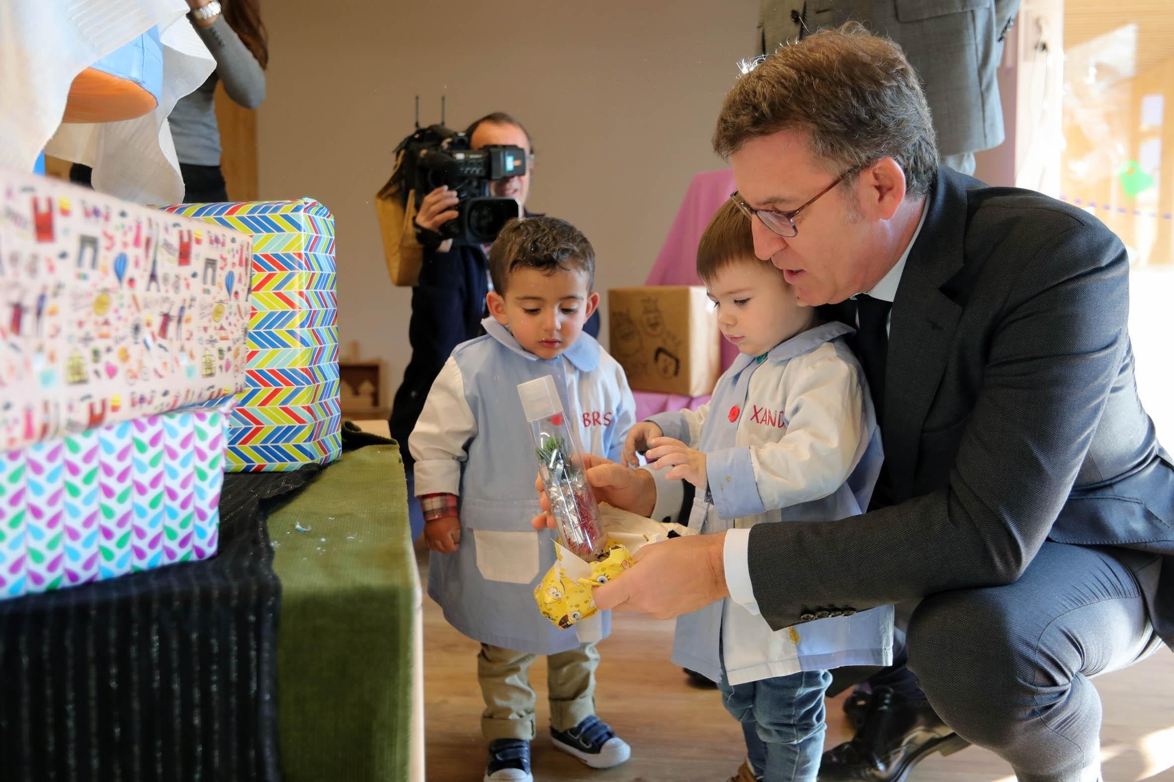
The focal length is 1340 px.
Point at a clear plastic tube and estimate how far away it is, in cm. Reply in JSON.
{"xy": [562, 469], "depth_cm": 124.2}
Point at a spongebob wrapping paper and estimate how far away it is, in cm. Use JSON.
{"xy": [585, 576], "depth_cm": 119.5}
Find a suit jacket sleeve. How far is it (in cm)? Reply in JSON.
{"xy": [992, 452], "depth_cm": 114.3}
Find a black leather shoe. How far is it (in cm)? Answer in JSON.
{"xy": [890, 741], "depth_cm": 156.1}
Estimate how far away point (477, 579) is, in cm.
158.9
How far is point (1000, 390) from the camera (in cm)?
115.8
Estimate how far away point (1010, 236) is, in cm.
120.3
